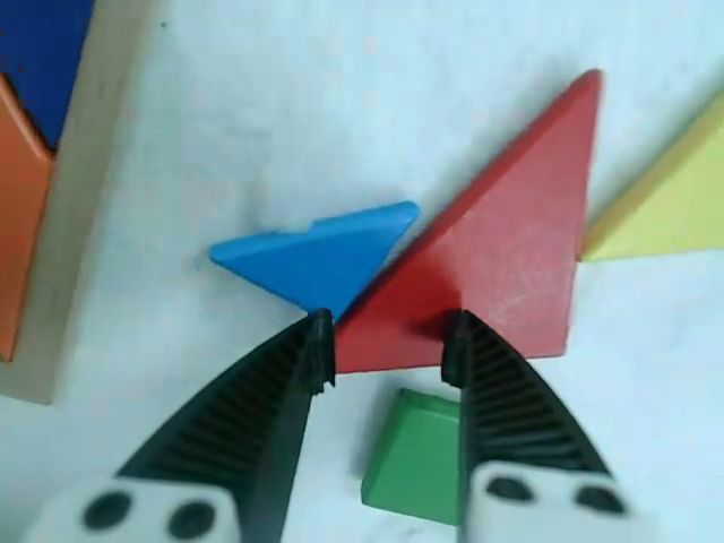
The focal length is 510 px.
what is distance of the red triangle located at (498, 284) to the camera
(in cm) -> 12.4 cm.
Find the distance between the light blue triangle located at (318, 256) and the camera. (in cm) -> 11.9 cm.
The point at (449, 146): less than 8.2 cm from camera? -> No.
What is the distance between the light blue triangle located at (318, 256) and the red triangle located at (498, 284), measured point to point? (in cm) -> 4.4 cm.
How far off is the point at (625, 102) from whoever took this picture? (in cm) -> 11.7 cm.
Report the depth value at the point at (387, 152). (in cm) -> 11.9 cm.
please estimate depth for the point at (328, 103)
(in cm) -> 11.5 cm.
